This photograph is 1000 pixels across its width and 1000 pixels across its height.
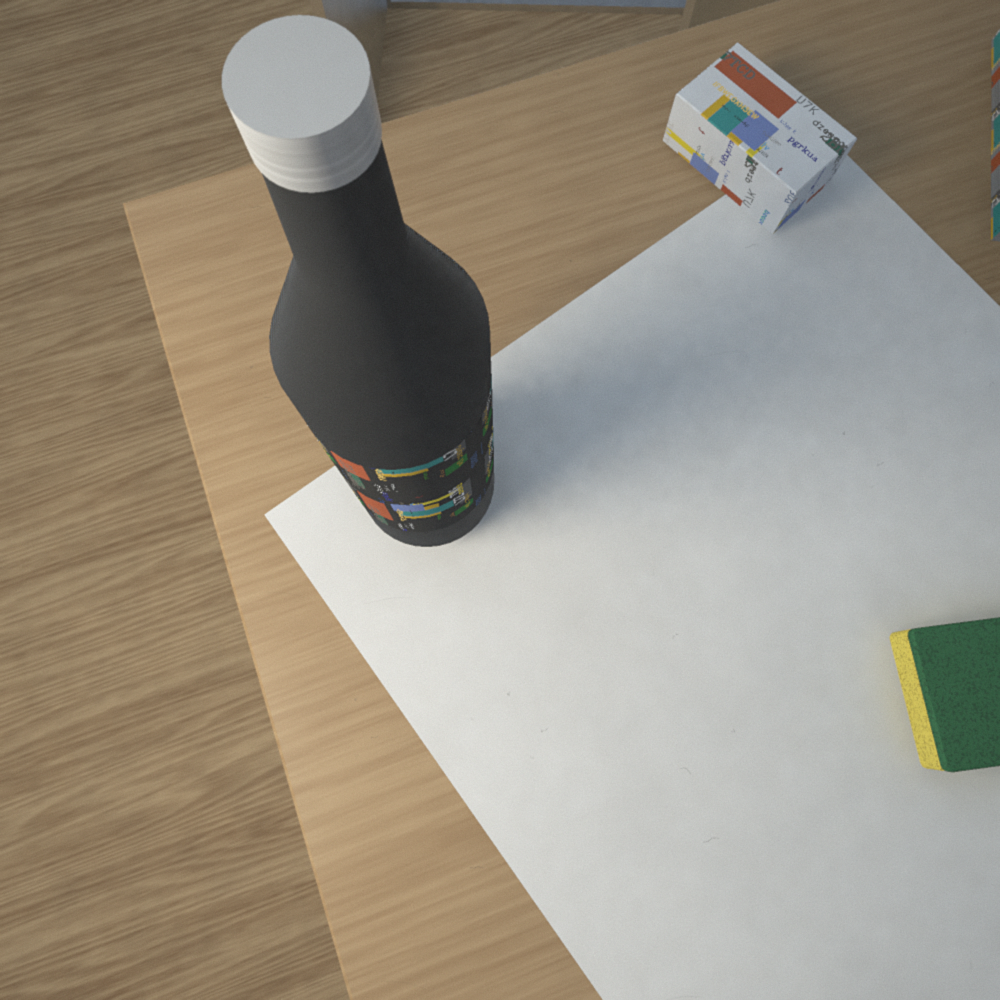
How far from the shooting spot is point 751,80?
47.1 cm

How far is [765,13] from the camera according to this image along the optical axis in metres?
0.535

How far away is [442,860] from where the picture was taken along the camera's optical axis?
0.402m

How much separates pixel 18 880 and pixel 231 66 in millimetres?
1147

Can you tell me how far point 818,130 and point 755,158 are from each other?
0.043 meters

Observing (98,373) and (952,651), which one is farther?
(98,373)

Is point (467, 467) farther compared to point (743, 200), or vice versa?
point (743, 200)

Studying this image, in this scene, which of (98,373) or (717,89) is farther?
(98,373)

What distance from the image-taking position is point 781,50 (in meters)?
0.527

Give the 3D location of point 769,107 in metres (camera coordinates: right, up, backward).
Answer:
(0.159, 0.232, -0.466)

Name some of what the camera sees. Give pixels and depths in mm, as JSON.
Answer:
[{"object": "box", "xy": [756, 137], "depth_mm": 461}]

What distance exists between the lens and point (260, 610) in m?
0.434

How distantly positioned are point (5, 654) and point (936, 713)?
1113 mm

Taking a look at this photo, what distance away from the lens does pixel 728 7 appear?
1.093 metres

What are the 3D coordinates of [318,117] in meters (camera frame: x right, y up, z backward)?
(-0.036, 0.076, -0.157)

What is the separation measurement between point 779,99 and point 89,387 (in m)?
1.037

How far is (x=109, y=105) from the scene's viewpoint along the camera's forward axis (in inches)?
50.54

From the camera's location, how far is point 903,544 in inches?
17.40
